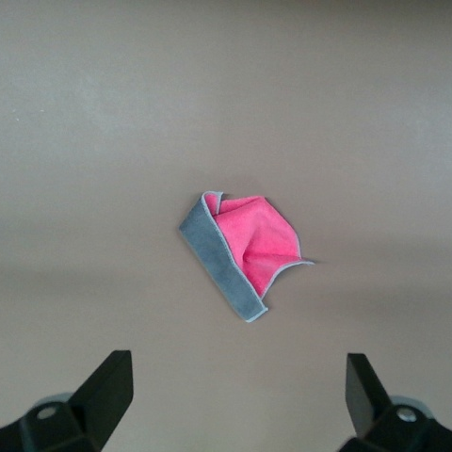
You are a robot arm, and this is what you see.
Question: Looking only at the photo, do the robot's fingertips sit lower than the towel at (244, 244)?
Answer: yes

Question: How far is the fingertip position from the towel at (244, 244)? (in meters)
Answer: ~0.391 meters

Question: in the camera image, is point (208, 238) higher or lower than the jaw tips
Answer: higher

